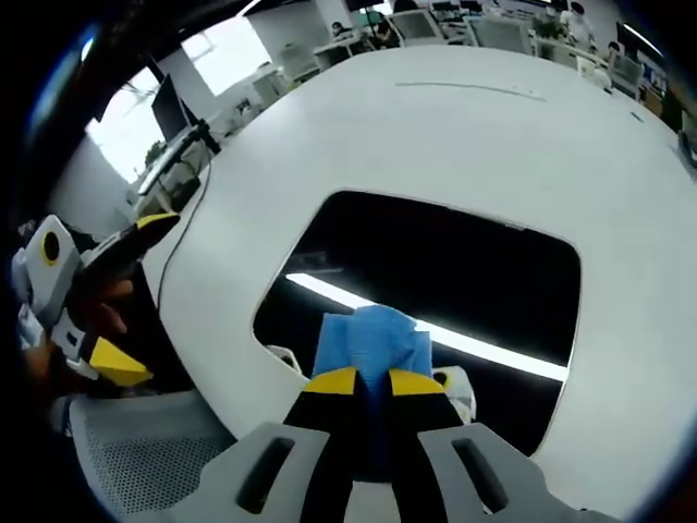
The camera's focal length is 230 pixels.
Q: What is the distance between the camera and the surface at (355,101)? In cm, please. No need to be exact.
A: 35 cm
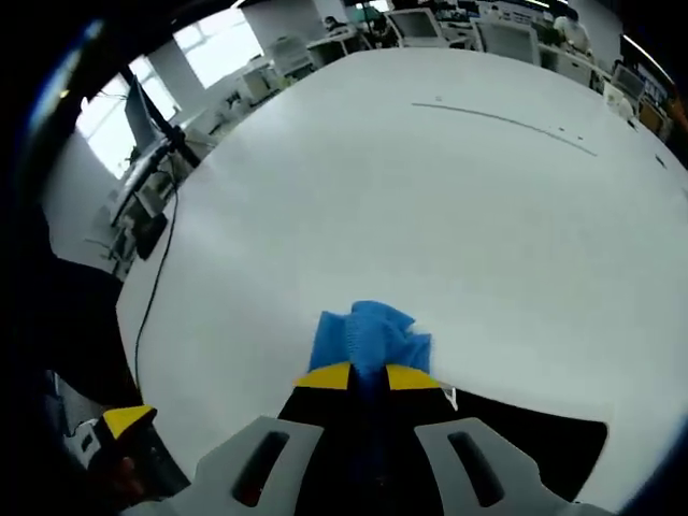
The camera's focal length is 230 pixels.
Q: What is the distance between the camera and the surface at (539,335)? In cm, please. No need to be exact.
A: 11 cm
